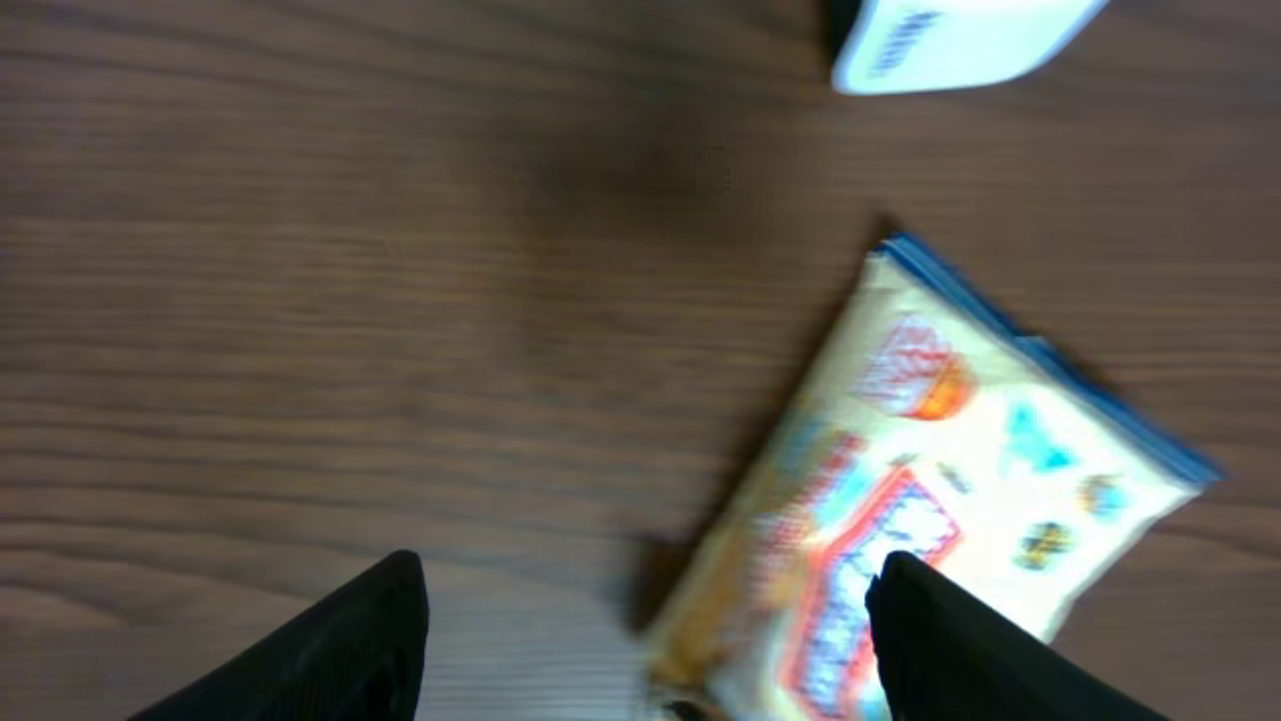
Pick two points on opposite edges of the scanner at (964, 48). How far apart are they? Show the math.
Physical span ~ 8.2 cm
Opposite edges: (823, 48), (1061, 48)
Span in the image = 1061 - 823 = 238 px
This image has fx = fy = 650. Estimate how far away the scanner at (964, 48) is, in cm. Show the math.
Depth = focal length * physical span / span in the image = 650 * 8.2 / 238 = 22.4 cm
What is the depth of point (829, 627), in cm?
21.6
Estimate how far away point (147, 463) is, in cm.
22.2
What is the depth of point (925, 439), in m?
0.218
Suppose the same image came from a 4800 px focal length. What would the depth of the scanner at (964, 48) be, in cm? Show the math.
Depth = focal length * physical span / span in the image = 4800 * 8.2 / 238 = 165.4 cm
